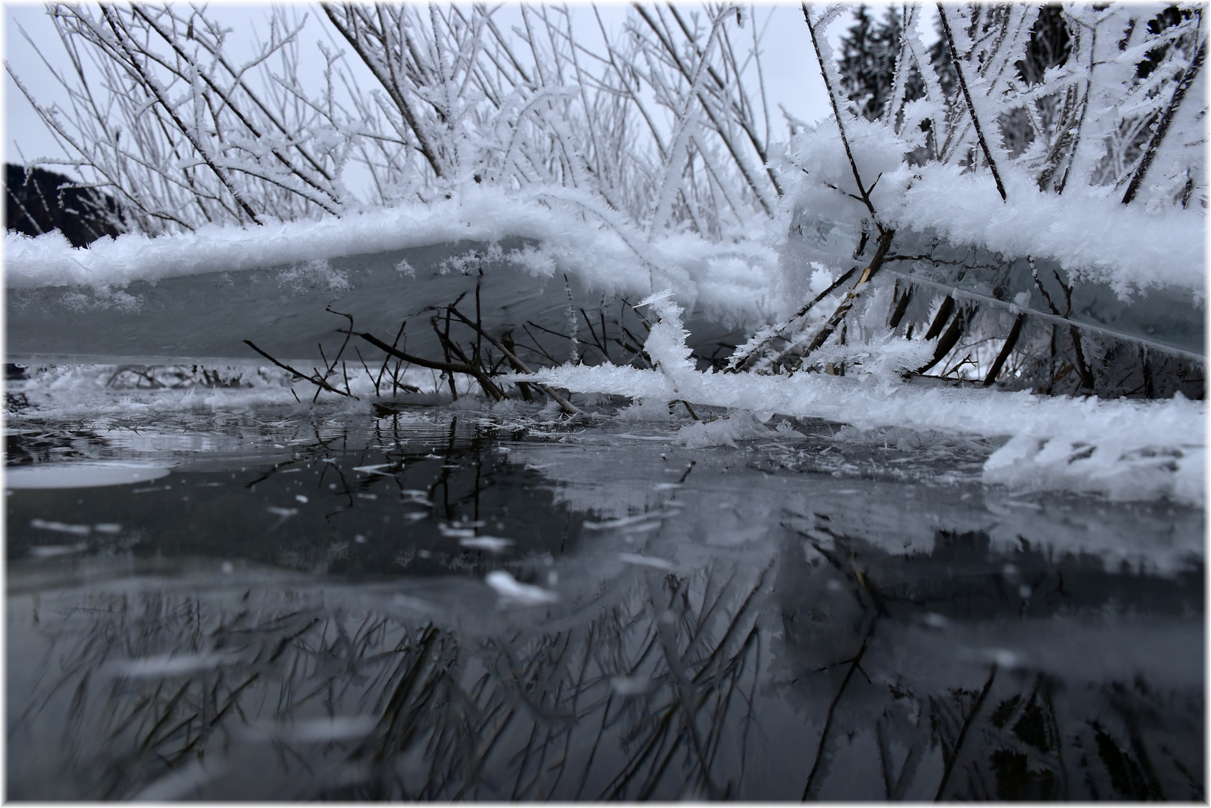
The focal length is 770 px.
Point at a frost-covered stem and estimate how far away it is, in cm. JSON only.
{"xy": [173, 113], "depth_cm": 132.0}
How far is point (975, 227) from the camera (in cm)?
75.9
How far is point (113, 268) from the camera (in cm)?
99.6
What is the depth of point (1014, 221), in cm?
73.3
